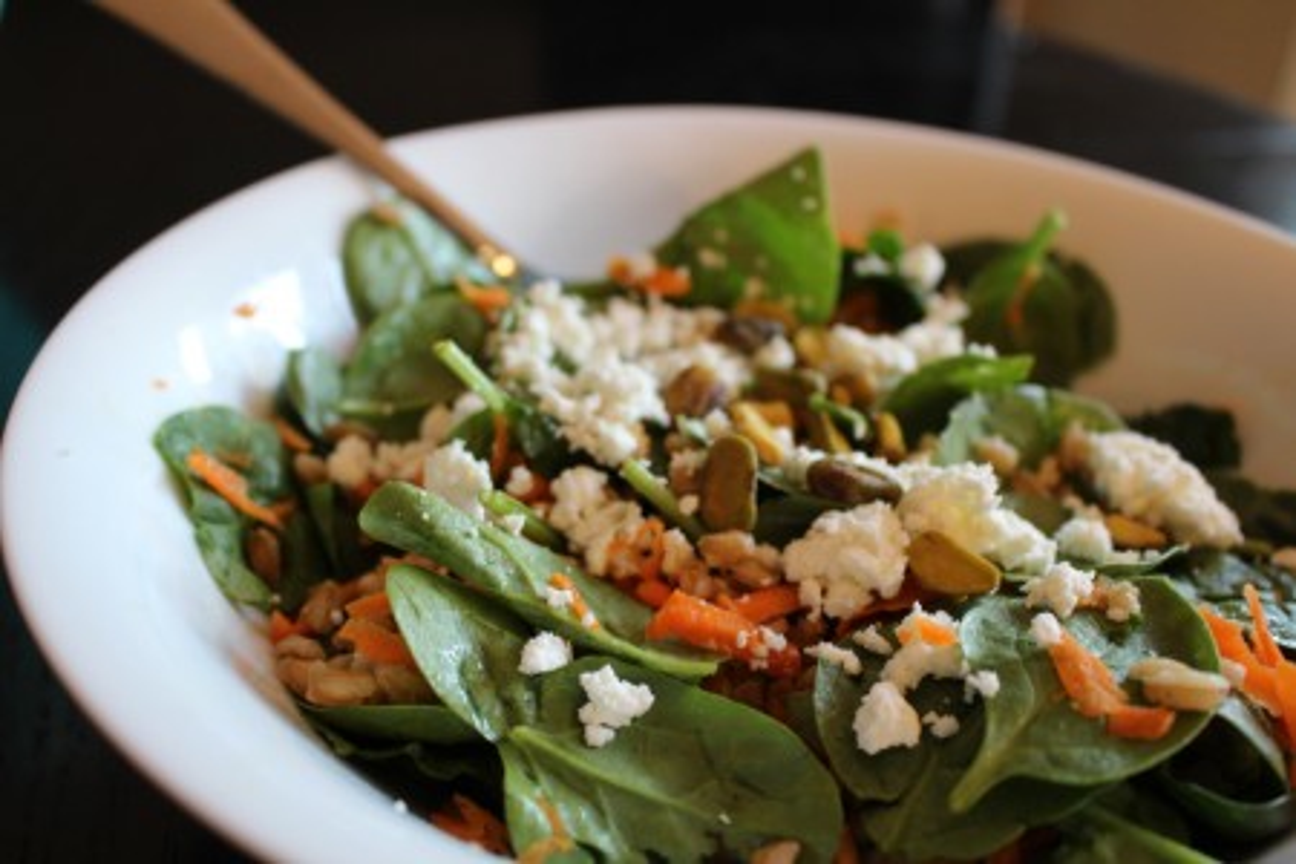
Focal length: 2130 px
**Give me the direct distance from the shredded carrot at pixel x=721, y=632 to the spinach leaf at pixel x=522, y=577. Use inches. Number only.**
1.2

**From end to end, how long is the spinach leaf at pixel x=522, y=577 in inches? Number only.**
2.2

